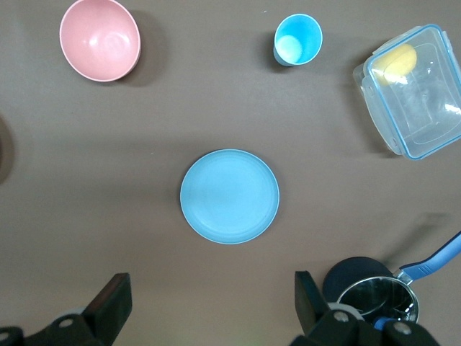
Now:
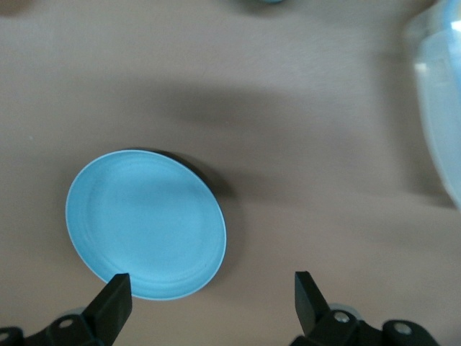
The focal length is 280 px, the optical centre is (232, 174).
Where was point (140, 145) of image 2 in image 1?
[221, 148]
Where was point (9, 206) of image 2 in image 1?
[135, 199]
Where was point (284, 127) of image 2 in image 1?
[301, 127]
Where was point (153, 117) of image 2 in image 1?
[229, 131]
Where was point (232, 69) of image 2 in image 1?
[271, 100]
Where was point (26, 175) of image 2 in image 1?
[148, 177]
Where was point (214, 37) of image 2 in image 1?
[260, 85]
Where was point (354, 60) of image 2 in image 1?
[332, 89]
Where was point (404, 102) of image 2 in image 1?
[359, 107]
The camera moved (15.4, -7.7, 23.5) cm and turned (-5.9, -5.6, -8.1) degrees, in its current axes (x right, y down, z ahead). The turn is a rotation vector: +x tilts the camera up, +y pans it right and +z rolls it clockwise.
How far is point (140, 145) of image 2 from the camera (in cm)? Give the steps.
Match in image 1: (221, 148)
Lens distortion: small
With the camera's turn undone = (221, 148) rotated by (5.9, 5.6, 8.1) degrees = (254, 119)
Parallax in x = 254 - 140 = 114 px
Pixels from centre = 254 - 232 = 22 px
Depth = (focal length · move right - pixels from centre · move ahead) / parallax = (280 · 15.4 - 22 · 23.5) / 114 = (4312 - 517) / 114 = 3795 / 114 = 33.3 cm
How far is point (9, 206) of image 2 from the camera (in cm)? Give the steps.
Match in image 1: (135, 199)
Lens distortion: small
With the camera's turn undone = (135, 199) rotated by (5.9, 5.6, 8.1) degrees = (164, 158)
Parallax in x = 164 - 9 = 155 px
Pixels from centre = 164 - 232 = -68 px
Depth = (focal length · move right - pixels from centre · move ahead) / parallax = (280 · 15.4 - (-68) · 23.5) / 155 = (4312 - (-1598)) / 155 = 5910 / 155 = 38.1 cm
